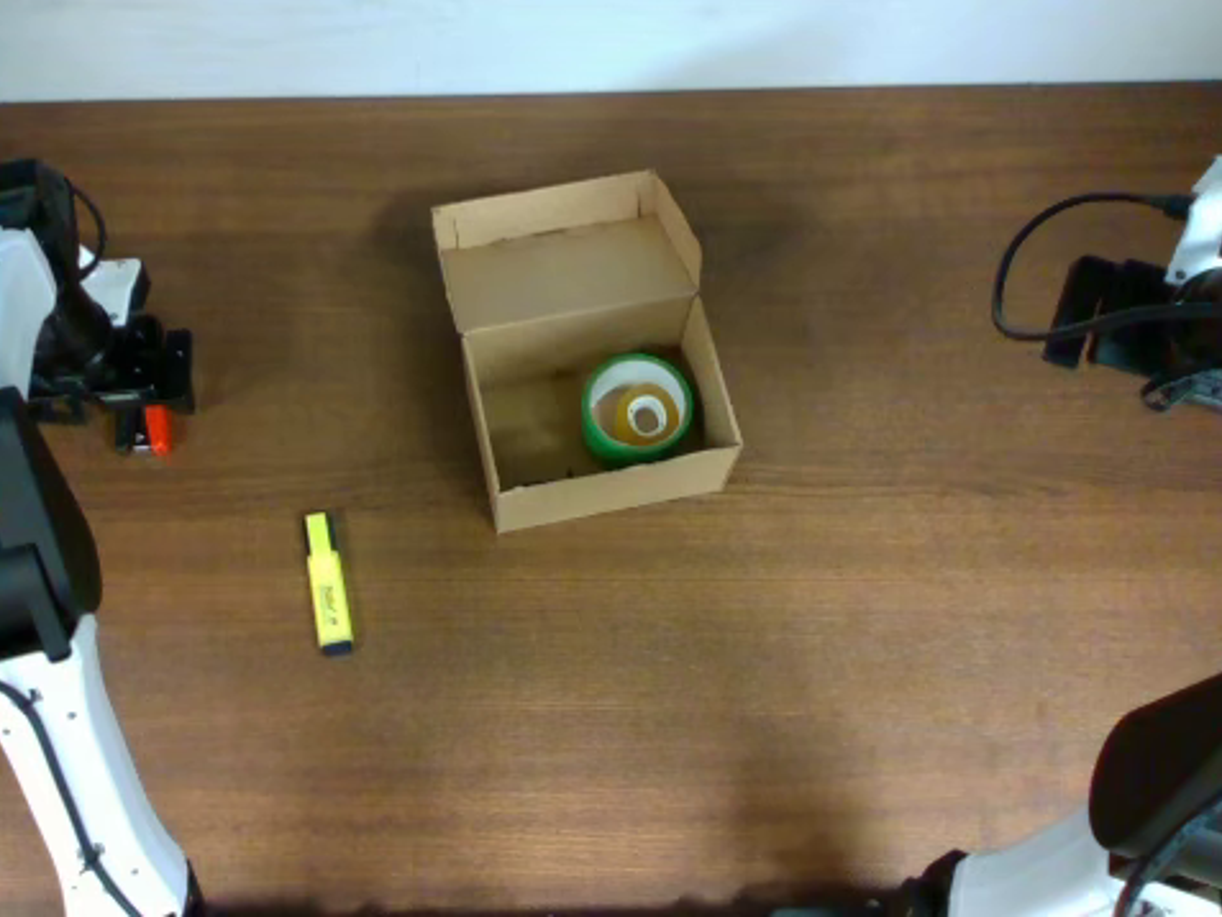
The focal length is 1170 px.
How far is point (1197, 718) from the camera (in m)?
0.454
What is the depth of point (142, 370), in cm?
88.1
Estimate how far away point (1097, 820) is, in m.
0.509
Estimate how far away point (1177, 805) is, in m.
0.455
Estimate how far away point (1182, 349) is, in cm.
65.3
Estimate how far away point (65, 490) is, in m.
0.604
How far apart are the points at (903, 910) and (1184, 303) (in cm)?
39.5
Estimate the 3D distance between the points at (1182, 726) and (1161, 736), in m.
0.015
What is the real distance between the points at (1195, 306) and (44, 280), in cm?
65.8
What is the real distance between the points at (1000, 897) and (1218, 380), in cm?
32.4
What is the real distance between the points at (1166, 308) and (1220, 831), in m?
0.325
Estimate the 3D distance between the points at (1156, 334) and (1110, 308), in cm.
3.0
